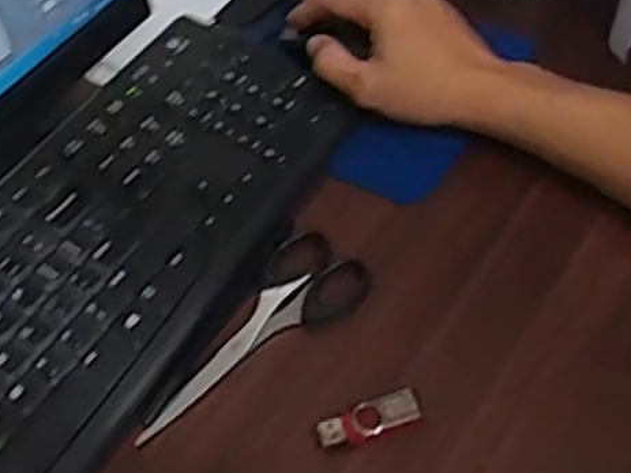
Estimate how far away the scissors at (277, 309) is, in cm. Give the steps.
Edges: (139, 434), (372, 284)
Physical span parallel to the image plane ≈ 15.1 cm
Span in the image = √((372 - 139)² + (434 - 284)²) = 277 px
Focal length ≈ 920 px
Depth = focal length × physical span / span in the image = 920 × 15.1 / 277 = 50.2 cm
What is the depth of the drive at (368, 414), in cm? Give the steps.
Edges: (316, 440), (418, 399)
Physical span parallel to the image plane ≈ 5.5 cm
Span in the image = √((418 - 316)² + (440 - 399)²) = 110 px
Depth = focal length × physical span / span in the image = 920 × 5.5 / 110 = 46.0 cm
